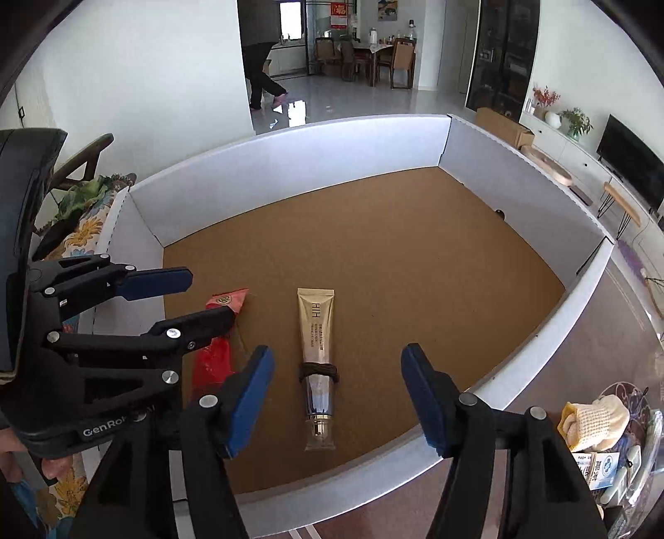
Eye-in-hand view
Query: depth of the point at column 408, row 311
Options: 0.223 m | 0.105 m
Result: 0.223 m
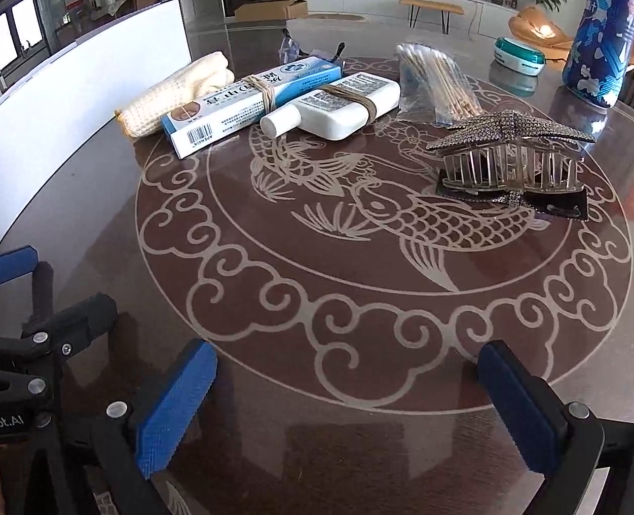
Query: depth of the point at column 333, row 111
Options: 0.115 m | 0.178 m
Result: 0.178 m
